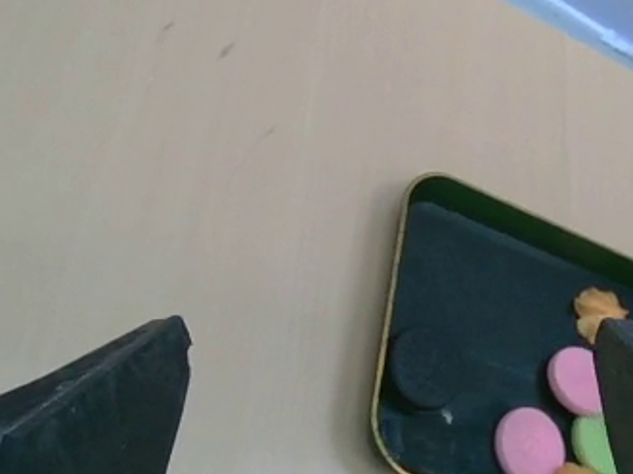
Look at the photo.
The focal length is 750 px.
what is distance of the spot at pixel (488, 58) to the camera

I'd say 0.535 metres.

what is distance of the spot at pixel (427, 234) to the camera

I'd say 0.445 metres.

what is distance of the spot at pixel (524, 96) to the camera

I'd say 0.536 metres.

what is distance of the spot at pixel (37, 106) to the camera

I'd say 0.382 metres.

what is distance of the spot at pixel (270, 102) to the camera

I'd say 0.440 metres.

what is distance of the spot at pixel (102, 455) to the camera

I'd say 0.115 metres.

